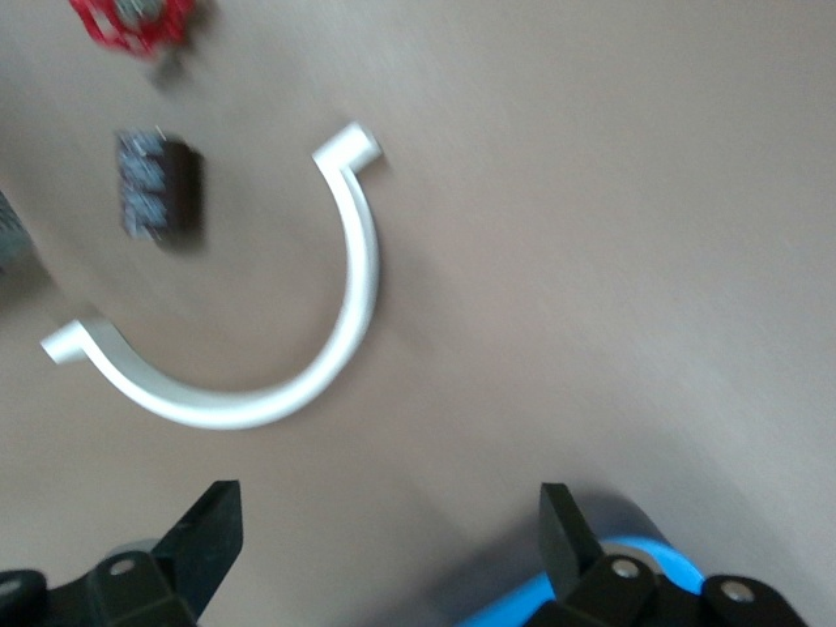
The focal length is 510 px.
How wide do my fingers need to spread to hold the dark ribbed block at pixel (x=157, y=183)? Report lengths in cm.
3.7 centimeters

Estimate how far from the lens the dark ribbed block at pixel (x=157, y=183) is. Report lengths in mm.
230 millimeters

